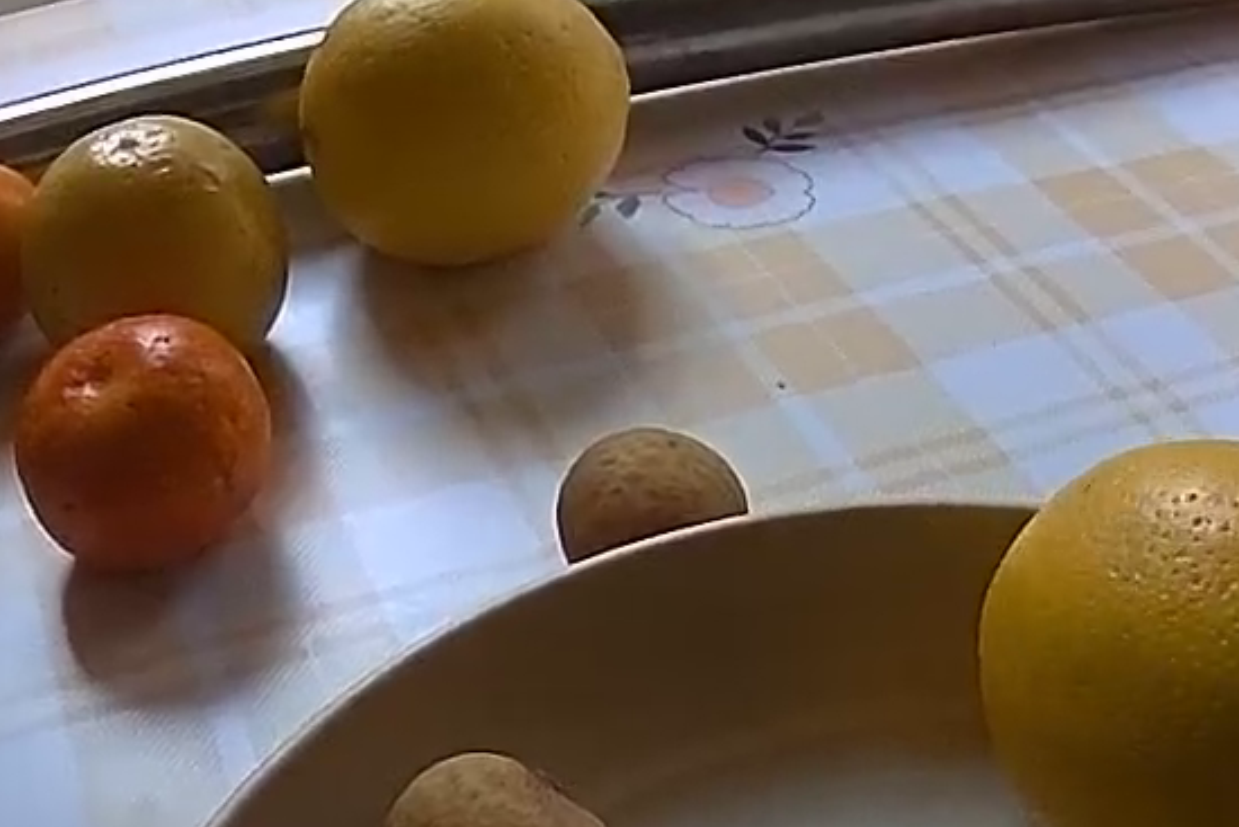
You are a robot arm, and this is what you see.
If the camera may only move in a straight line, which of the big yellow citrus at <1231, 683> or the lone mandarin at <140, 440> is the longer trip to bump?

The lone mandarin

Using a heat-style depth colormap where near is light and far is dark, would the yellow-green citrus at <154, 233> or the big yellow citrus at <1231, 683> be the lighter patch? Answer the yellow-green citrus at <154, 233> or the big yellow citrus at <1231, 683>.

The big yellow citrus

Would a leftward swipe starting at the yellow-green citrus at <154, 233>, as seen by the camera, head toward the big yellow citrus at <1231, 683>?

No

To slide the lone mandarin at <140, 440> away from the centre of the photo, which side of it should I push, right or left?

Right

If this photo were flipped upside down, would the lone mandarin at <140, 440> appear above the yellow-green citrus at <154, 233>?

Yes

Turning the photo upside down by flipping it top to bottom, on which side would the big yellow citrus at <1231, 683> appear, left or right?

Right

